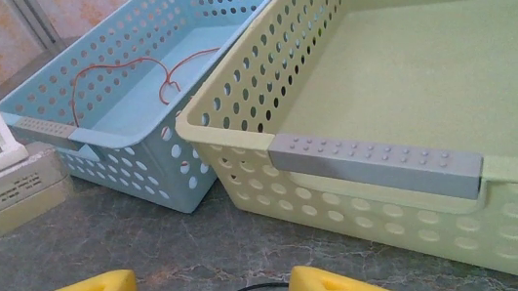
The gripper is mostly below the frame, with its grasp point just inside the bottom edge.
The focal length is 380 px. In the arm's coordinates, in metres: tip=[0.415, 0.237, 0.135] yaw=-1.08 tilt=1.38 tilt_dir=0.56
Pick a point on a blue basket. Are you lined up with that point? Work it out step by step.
Blue basket: at (124, 146)
Spot straight below the gripper: below the image
Error right in the image ≈ -0.062 m
Error up in the image ≈ 0.116 m
Image right, in the arm's axes = (cos(yaw), sin(yaw)) = (cos(-1.08), sin(-1.08)) = (0.471, -0.882)
Image up, in the arm's axes = (-sin(yaw), cos(yaw)) = (0.882, 0.471)
Move = error right * image right + error up * image up = -0.062 * (0.471, -0.882) + 0.116 * (0.882, 0.471) = (0.073, 0.109) m
New position = tip + move = (0.415, 0.237) + (0.073, 0.109) = (0.488, 0.346) m
Length of the move = sqrt(0.073^2 + 0.109^2) = 0.131 m
Lined up (within 0.02 m)? 0.131 >= 0.02, so no
